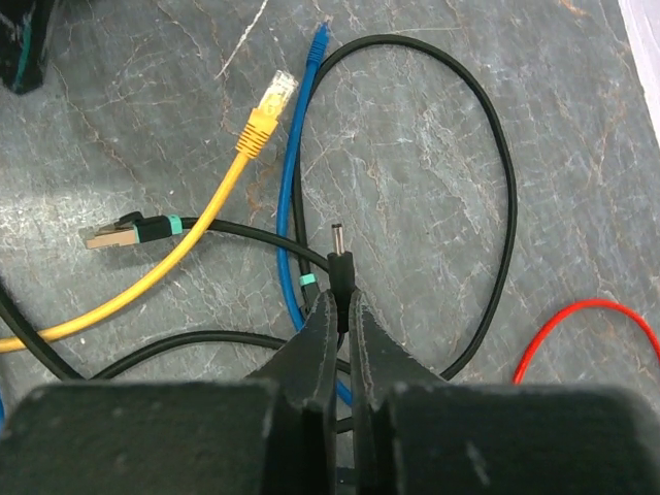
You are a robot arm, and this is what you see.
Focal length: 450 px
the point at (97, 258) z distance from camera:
23 cm
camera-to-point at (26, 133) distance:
23 cm
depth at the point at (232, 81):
27 cm
